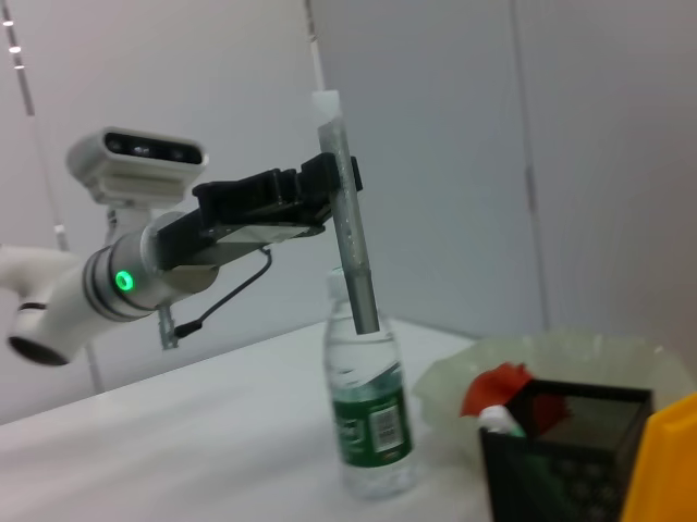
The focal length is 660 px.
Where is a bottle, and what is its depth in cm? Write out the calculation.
Location: (362, 363)
Endpoints: (329, 388), (402, 376)
Span in the image = sqrt((402 - 329)^2 + (388 - 376)^2) = 74 px
Physical span: about 5.7 cm
Depth = focal length * physical span / span in the image = 660 * 5.7 / 74 = 50.8 cm
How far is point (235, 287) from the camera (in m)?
1.007
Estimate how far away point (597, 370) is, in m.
0.605
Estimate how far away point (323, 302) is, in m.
1.076
